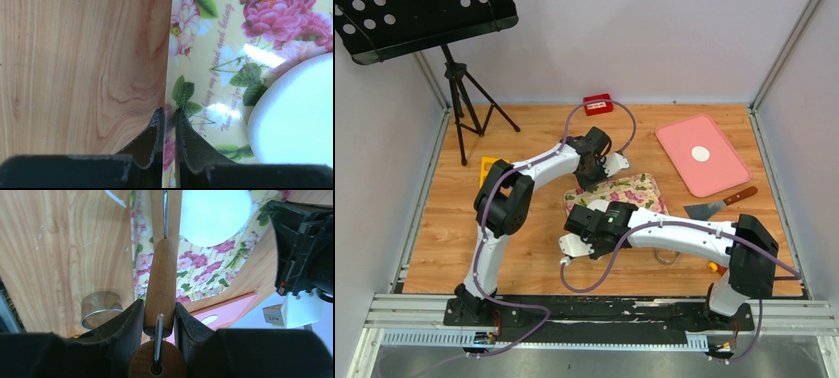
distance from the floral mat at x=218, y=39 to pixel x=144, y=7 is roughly 4.5 centimeters
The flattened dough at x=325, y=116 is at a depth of 12.8 centimeters.
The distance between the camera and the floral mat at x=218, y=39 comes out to 12.0 centimeters.
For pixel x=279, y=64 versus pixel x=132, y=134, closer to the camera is pixel x=279, y=64.
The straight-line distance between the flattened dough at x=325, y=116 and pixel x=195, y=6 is 10.0 centimeters.
